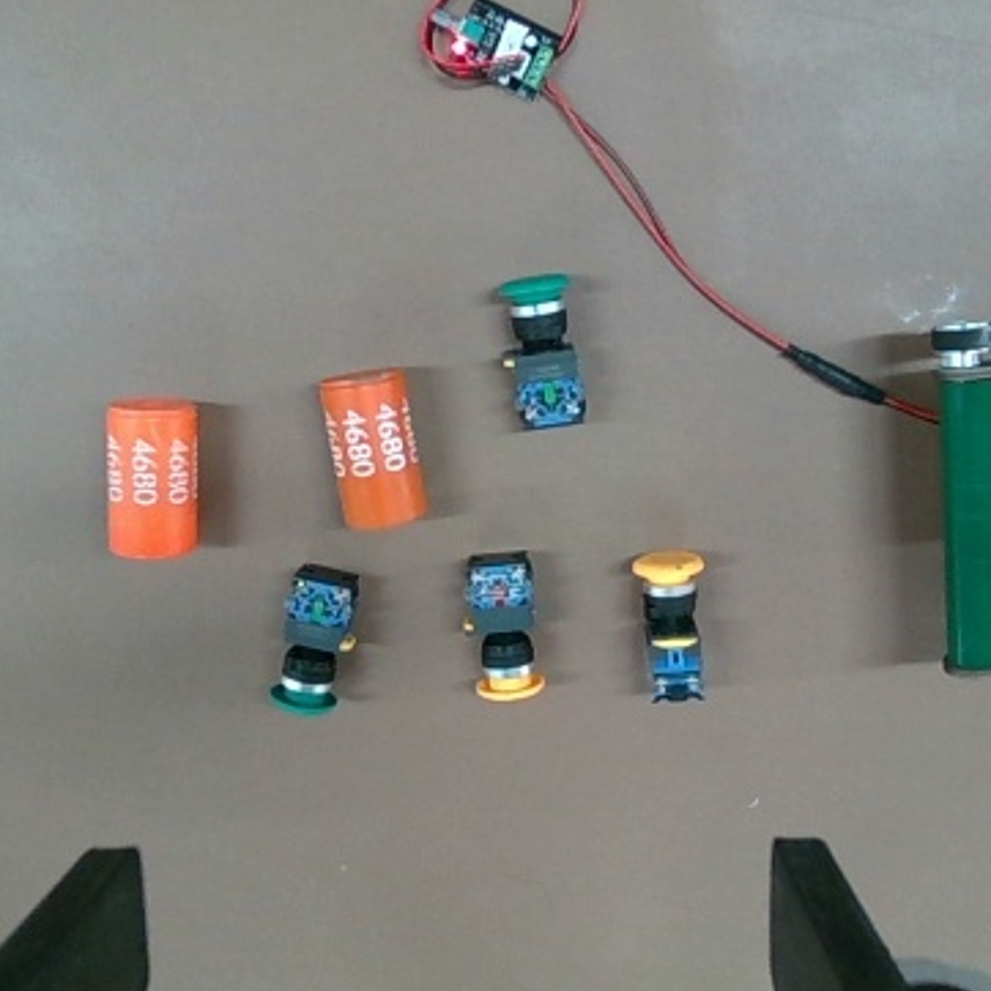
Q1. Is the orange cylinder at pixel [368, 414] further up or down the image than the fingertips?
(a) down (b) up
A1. (b) up

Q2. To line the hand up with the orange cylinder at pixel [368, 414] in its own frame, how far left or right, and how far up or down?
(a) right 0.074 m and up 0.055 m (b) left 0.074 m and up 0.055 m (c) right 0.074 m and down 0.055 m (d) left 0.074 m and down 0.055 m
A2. (b) left 0.074 m and up 0.055 m

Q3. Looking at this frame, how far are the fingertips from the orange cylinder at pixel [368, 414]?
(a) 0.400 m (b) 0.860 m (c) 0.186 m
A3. (a) 0.400 m

